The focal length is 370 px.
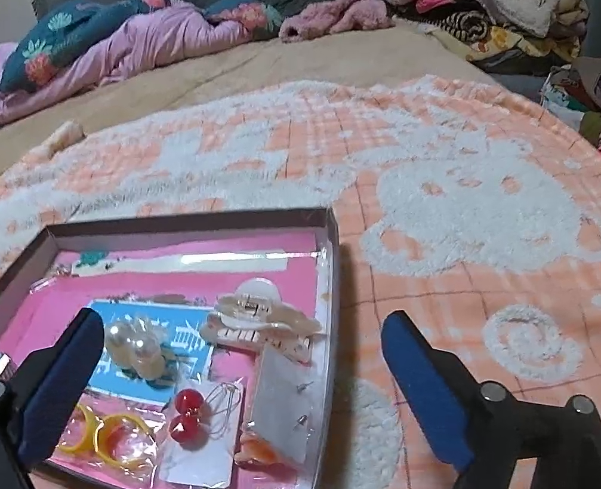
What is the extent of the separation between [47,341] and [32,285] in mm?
91

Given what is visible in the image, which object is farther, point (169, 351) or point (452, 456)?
point (169, 351)

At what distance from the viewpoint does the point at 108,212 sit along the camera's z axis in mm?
397

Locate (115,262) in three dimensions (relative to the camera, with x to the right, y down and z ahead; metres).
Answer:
(-0.178, 0.020, 0.323)

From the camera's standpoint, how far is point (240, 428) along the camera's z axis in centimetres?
18.9

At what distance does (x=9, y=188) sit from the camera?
517mm

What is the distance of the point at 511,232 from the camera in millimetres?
287

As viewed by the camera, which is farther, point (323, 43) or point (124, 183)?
point (323, 43)

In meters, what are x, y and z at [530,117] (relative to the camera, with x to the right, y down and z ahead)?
(0.353, -0.176, 0.446)

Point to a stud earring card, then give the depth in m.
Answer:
(288, 405), 0.175 m

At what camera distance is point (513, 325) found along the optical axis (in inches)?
8.49

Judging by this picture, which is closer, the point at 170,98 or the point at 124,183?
the point at 124,183

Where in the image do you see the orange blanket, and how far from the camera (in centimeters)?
(485, 211), 31.4 centimeters

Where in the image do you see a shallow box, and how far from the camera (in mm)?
[333, 277], 255 mm

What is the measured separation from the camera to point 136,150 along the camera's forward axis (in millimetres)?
546

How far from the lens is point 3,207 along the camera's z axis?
0.46 metres

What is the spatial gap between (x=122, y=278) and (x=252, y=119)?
37.0 cm

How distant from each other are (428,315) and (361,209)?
13.8cm

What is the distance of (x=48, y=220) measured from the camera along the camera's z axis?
0.40m

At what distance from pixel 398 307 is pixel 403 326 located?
0.14 metres
